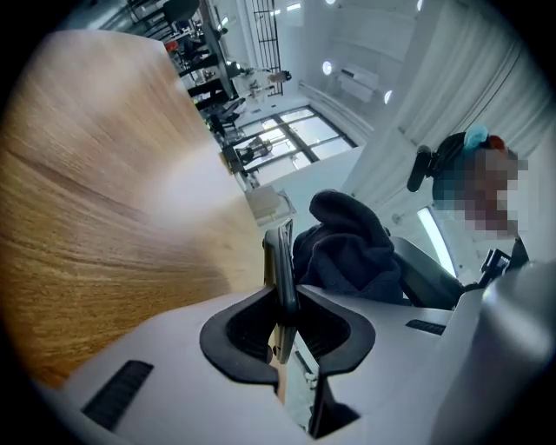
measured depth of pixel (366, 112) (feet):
11
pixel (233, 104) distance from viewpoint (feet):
7
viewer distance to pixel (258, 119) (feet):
15
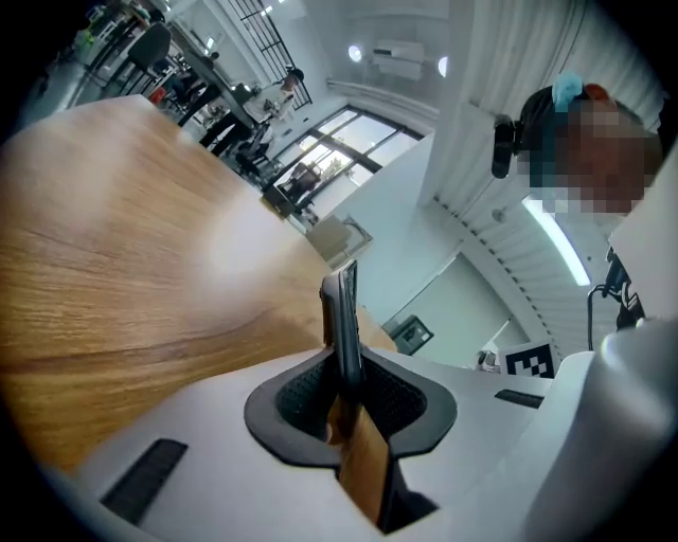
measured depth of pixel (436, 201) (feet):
9
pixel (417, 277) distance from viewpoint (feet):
9
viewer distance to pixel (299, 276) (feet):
1
